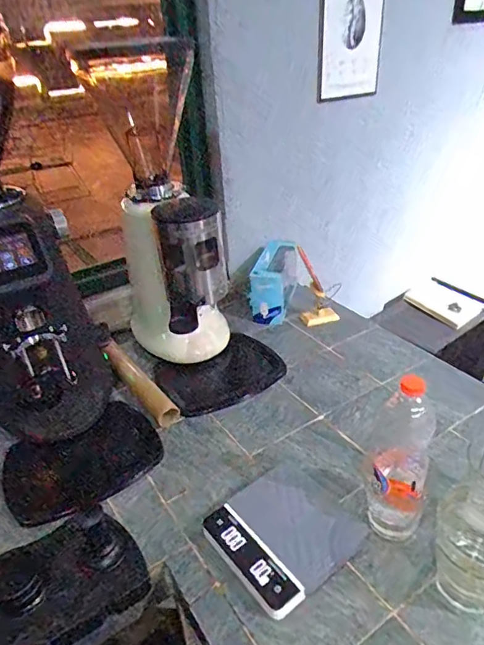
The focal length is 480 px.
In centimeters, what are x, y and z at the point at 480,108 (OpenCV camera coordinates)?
(90.1, -80.8, 181.3)

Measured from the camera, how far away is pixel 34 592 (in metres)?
0.61

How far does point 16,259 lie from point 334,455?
0.57m

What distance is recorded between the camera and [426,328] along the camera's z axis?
1566 mm

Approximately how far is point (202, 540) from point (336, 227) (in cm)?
106.8

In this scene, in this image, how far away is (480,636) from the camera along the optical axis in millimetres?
534

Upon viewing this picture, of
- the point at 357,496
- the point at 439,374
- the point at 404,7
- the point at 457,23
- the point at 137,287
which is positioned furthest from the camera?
the point at 457,23

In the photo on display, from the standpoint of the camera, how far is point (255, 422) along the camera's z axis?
85.5cm

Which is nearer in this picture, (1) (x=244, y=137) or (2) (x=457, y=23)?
(1) (x=244, y=137)

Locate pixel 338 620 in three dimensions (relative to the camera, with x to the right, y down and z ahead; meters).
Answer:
(0.113, 0.347, 0.559)

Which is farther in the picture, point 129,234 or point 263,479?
point 129,234

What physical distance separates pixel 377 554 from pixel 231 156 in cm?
91.4

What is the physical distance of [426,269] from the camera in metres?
2.20

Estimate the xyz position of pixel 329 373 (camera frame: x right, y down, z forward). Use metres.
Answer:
(0.176, 0.103, 0.958)

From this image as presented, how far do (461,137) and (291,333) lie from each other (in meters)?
1.28

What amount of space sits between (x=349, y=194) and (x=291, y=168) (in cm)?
23.6

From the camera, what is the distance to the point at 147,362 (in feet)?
3.32

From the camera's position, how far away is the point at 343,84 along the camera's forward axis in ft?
4.11

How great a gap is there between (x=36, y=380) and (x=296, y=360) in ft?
1.67

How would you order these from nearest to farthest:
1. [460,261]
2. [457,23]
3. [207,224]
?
[207,224] → [457,23] → [460,261]

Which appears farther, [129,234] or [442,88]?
[442,88]

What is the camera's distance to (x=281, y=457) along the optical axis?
30.17 inches

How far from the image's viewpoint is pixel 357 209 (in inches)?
58.33
